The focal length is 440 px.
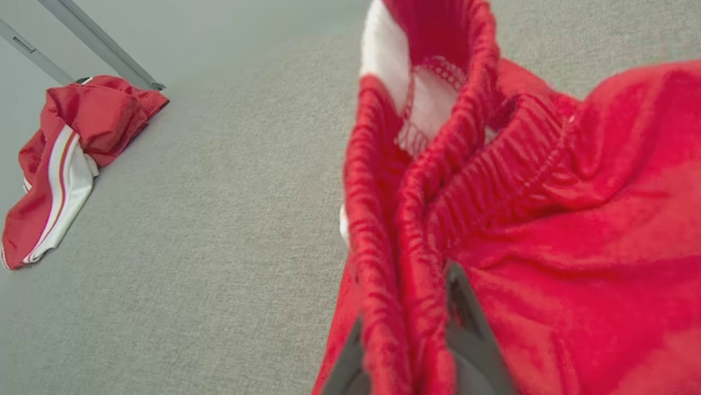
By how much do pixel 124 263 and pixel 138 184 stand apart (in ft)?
0.322

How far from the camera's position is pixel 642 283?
11.9cm

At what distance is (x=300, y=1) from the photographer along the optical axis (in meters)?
0.781

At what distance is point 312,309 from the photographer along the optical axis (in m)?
0.221

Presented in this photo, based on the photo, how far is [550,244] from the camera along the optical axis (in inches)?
5.22

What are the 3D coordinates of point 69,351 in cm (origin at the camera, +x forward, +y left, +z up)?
(32.7, 20.2, -11.2)

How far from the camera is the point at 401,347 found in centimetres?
7.5

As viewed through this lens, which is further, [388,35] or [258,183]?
[258,183]

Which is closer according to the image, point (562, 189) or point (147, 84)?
point (562, 189)

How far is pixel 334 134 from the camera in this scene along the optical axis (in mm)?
301

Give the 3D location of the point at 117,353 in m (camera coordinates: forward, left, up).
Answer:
(0.293, 0.151, -0.102)

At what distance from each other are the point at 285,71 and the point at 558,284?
342mm

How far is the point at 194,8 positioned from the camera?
86.9cm

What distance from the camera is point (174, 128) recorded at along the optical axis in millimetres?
465

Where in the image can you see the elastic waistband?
(404,215)

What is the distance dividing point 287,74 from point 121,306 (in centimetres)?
23.0

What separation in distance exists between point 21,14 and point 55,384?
2.803 ft
